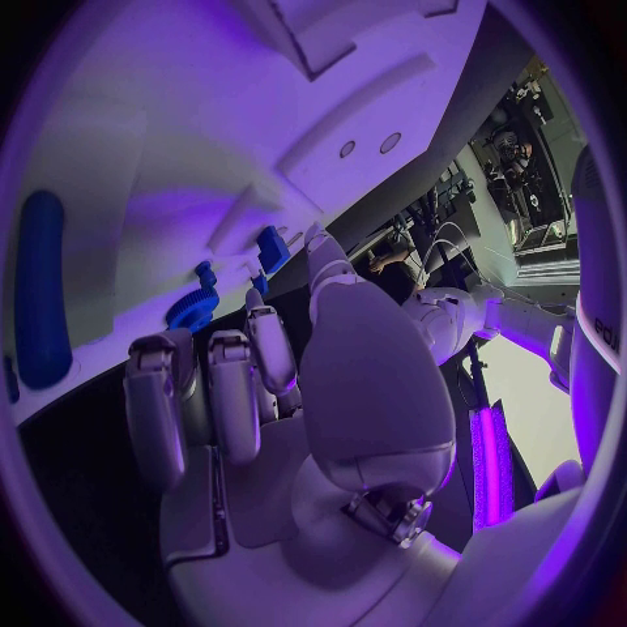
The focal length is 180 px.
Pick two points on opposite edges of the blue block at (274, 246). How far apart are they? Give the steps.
Physical size ≈ 2.2 cm
Opposite edges: (259, 255), (284, 242)
Size in pixels = √((284 − 259)² + (255 − 242)²) = 28 px
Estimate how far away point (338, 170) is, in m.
0.13
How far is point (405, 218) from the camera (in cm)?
111.4
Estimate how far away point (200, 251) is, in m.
0.11
